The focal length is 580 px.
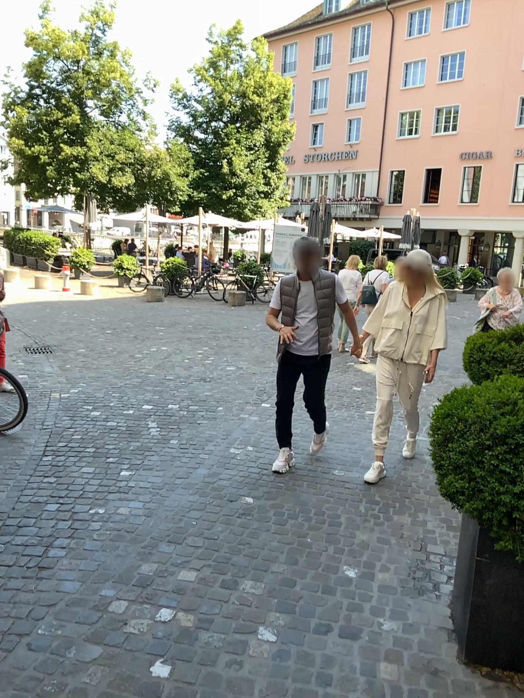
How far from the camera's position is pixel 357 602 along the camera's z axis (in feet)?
8.95

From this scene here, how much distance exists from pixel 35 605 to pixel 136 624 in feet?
1.61

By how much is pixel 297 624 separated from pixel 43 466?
244cm

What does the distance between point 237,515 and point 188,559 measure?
61 cm

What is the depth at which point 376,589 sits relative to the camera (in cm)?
285

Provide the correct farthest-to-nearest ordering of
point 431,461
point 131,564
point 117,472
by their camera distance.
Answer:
point 117,472 → point 131,564 → point 431,461

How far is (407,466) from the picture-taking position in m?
4.55

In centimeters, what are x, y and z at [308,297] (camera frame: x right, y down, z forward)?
(33, -36, 420)

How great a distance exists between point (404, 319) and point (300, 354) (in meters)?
0.80

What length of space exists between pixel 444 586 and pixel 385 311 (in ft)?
6.69

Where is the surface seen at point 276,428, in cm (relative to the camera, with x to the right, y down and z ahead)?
(10, 62, 444)

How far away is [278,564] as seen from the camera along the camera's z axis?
3.04 meters

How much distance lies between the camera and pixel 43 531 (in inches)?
129

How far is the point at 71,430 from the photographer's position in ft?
16.4

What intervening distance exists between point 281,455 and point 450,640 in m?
2.00

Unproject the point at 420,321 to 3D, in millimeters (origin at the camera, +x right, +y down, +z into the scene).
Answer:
(1143, -184, 4234)

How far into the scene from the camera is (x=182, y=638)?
241 cm

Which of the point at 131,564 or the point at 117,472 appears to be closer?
the point at 131,564

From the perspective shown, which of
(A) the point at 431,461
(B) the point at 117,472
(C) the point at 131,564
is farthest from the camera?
(B) the point at 117,472

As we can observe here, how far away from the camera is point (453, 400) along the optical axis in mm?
2465

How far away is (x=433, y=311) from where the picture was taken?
423 centimetres

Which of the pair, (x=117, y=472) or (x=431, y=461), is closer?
(x=431, y=461)
